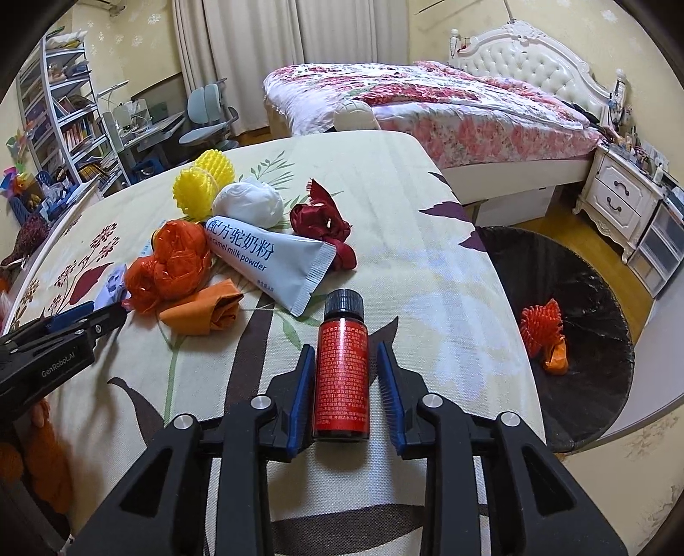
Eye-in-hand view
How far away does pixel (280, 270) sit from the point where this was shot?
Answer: about 147 mm
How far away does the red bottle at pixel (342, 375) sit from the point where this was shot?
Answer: about 101 mm
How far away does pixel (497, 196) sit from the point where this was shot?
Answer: about 958 mm
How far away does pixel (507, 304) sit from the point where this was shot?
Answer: about 147 mm
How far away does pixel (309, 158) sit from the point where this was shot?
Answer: about 283 mm
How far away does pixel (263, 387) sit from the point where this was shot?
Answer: about 119 mm
